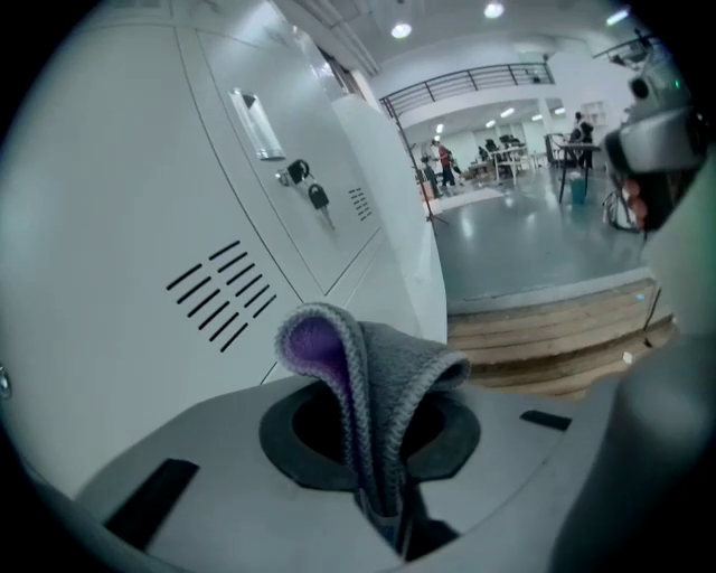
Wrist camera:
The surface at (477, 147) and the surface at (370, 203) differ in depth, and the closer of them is the surface at (370, 203).
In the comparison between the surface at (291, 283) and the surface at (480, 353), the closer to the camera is the surface at (291, 283).
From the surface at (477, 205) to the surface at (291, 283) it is 310.1 centimetres.
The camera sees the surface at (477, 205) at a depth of 224.7 centimetres.
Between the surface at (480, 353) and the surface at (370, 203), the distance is 86.4 centimetres.
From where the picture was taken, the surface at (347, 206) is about 27.0 centimetres away.
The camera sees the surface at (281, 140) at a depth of 15.7 centimetres.
